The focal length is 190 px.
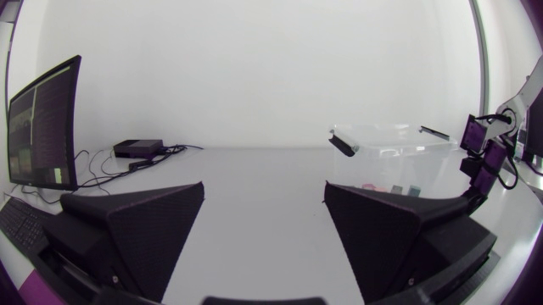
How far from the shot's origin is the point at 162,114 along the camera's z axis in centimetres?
80.6

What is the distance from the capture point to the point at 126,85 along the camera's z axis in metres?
0.77

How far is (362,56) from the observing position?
2.269 ft

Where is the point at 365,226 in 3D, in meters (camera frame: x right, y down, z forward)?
(0.045, 0.039, 0.070)

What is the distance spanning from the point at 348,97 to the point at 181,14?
0.82 metres

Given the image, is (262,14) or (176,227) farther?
(262,14)

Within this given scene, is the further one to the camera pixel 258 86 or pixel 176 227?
pixel 258 86

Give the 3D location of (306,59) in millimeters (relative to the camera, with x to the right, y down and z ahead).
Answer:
(173, -316, 715)

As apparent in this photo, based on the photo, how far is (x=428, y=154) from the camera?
24.8cm

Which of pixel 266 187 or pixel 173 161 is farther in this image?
pixel 173 161

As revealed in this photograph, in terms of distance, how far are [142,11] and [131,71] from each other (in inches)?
12.59

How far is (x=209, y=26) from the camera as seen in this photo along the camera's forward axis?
69.0cm

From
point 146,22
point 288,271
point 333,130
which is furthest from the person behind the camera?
point 146,22

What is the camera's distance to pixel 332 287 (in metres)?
0.20

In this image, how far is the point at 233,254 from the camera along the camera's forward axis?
0.922ft

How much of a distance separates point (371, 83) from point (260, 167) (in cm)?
59.1

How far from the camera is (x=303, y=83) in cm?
74.3

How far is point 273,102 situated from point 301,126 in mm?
153

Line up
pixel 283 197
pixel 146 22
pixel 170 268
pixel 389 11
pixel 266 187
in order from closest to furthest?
1. pixel 170 268
2. pixel 283 197
3. pixel 266 187
4. pixel 389 11
5. pixel 146 22

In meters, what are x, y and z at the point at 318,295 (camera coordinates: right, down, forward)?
(0.077, 0.219, 0.193)

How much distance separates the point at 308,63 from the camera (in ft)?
2.36

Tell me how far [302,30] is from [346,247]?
2.572 feet

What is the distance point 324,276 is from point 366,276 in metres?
0.23
